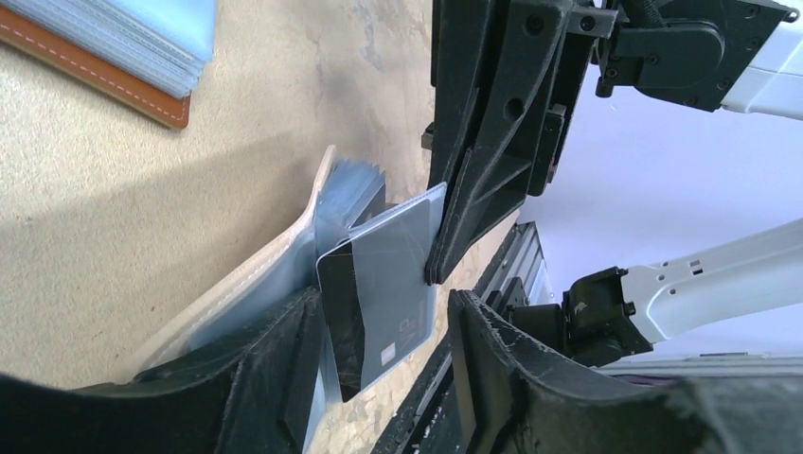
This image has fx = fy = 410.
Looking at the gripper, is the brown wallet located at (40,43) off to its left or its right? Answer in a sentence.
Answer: The answer is left.
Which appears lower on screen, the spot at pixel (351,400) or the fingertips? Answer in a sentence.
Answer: In the photo, the spot at pixel (351,400) appears lower than the fingertips.
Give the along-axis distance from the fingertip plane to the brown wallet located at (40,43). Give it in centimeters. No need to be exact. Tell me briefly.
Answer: 5 centimeters along the approach axis.
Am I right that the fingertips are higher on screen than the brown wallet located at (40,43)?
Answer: No.
